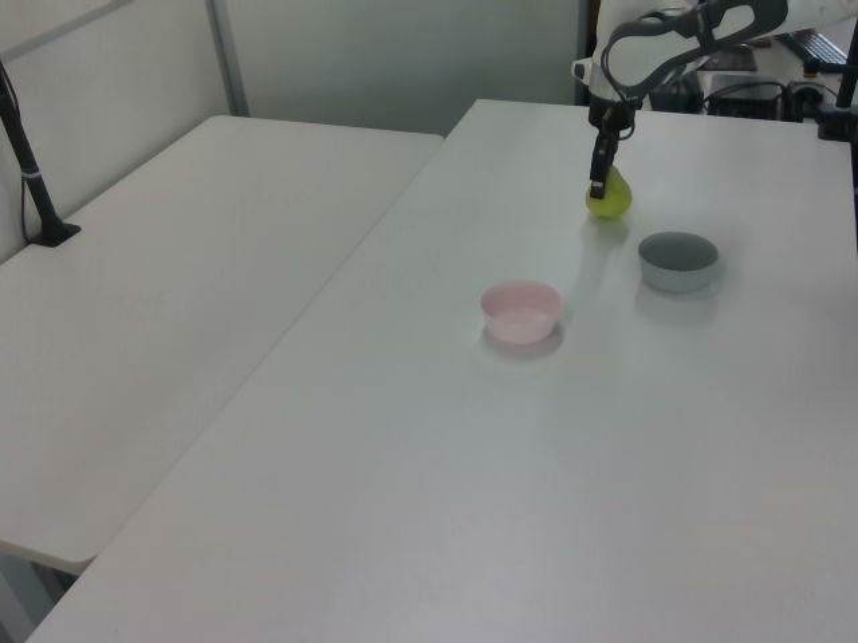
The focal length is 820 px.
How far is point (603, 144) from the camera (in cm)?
132.5
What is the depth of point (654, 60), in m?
1.10
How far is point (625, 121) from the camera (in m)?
1.31
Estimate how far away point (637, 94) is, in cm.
115.9
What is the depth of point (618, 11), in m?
1.20
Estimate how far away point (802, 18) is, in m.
1.00
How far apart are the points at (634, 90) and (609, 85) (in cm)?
12.6
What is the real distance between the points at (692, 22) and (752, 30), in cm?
7.7
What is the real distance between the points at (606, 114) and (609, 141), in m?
0.04
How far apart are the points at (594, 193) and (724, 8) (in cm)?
41.1
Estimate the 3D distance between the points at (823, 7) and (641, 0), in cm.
27.3
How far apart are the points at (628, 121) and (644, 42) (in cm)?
21.7
